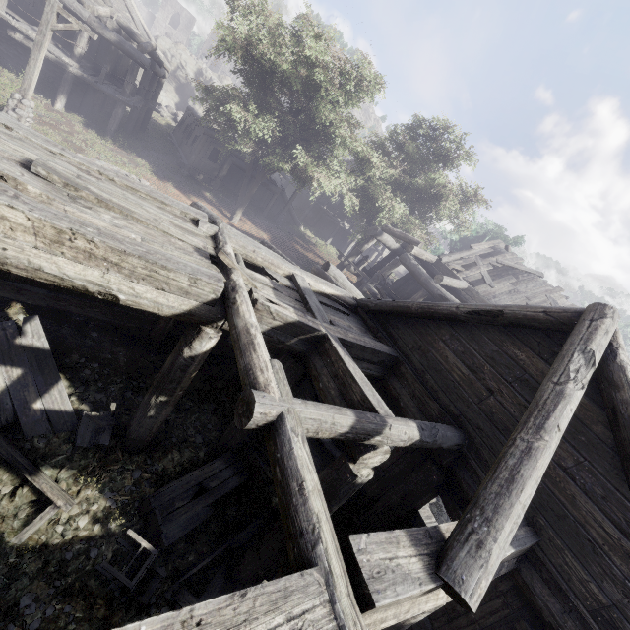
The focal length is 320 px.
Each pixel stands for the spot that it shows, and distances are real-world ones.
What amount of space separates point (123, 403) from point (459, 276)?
1514cm

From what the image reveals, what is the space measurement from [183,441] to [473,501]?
6217 mm

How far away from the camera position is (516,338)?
19.7ft

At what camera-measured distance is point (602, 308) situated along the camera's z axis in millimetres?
4875

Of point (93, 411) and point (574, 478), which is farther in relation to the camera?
point (93, 411)

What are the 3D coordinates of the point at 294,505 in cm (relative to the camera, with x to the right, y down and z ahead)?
(-17, 165, 272)

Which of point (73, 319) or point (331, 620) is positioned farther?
point (73, 319)

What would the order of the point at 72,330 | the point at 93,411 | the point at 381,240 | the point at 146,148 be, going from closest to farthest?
the point at 93,411 < the point at 72,330 < the point at 381,240 < the point at 146,148

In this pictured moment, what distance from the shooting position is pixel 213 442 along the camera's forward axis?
25.2 feet

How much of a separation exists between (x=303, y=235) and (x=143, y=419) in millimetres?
25701

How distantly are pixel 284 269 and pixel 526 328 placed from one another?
16.7ft

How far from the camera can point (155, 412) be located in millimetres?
5902

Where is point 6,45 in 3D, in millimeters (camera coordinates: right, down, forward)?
(-16364, -14276, 16703)

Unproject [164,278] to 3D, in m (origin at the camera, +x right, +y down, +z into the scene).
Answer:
(-2.07, -0.51, 4.35)

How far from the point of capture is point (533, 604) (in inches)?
185

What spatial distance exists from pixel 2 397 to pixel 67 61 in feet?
60.5

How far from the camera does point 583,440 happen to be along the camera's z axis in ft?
15.9

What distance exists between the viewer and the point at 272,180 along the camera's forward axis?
2464 cm

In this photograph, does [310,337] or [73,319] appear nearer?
[310,337]

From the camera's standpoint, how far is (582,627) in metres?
4.31

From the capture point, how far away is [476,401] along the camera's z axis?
6.16 meters

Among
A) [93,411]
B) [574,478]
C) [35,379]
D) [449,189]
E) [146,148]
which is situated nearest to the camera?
[574,478]

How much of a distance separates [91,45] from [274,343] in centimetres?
2267
